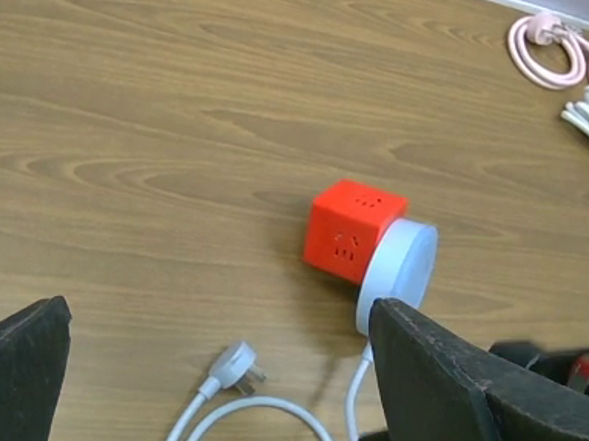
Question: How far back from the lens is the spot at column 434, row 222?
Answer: 59.0 cm.

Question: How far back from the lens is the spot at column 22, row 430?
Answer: 11.5 cm.

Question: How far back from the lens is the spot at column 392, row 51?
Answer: 65.3 cm.

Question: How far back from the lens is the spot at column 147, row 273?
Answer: 46.1 cm.

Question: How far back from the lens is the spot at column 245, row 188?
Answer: 52.3 cm.

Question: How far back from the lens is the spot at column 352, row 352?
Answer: 50.6 cm.

